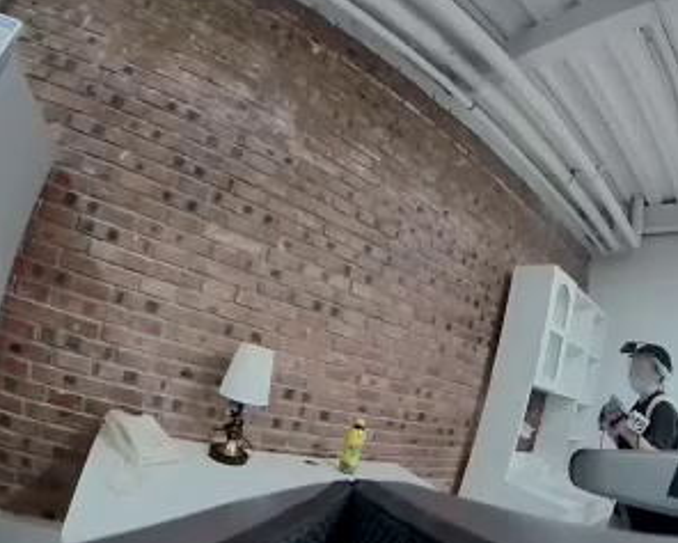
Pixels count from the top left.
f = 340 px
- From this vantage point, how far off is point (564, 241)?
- 2.437 m
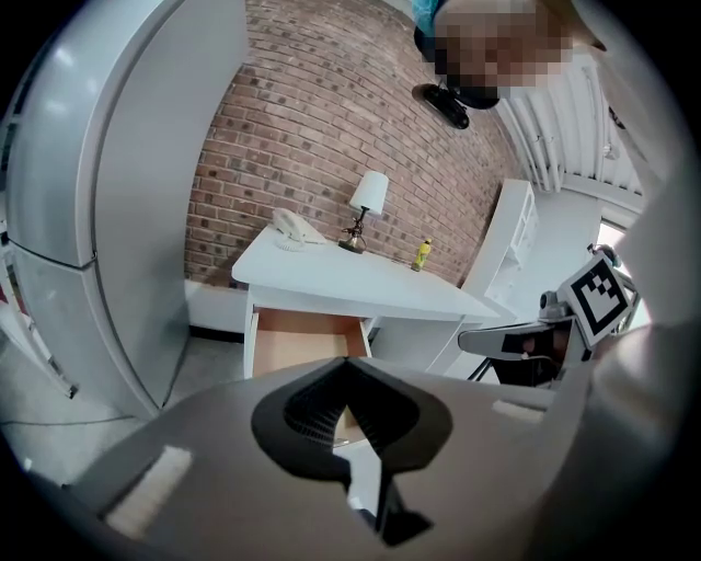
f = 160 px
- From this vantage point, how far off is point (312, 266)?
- 0.375 m
